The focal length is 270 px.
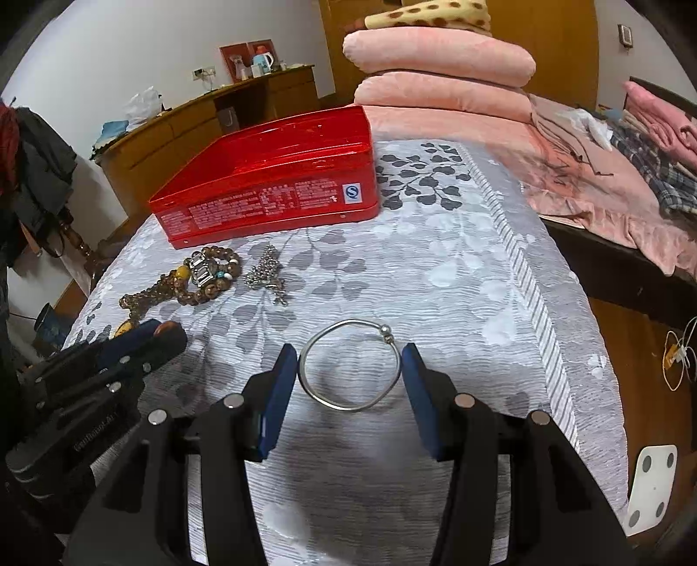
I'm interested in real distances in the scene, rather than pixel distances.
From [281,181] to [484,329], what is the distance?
0.194 m

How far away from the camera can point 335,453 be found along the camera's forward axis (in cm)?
11.8

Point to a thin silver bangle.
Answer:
[349,365]

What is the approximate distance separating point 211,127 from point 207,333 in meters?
1.838

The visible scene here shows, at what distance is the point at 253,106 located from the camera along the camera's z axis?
184.5 centimetres

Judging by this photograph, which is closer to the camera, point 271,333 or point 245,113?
point 271,333

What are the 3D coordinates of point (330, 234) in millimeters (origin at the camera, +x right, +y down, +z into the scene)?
(-17, -46, 238)

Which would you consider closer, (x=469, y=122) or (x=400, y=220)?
(x=400, y=220)

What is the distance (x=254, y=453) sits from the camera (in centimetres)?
6.2

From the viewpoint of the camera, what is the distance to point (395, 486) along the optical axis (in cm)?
10.1

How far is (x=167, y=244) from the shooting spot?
283mm

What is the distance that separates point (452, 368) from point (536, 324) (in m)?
0.070

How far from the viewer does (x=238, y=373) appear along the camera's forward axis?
0.157 meters

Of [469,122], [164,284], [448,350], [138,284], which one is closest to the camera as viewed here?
[448,350]

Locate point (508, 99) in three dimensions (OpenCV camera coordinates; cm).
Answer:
(50.6, -59.3, 58.7)

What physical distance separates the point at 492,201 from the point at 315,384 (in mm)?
241

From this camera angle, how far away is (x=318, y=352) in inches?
6.31

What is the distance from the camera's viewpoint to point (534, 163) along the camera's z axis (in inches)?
20.72
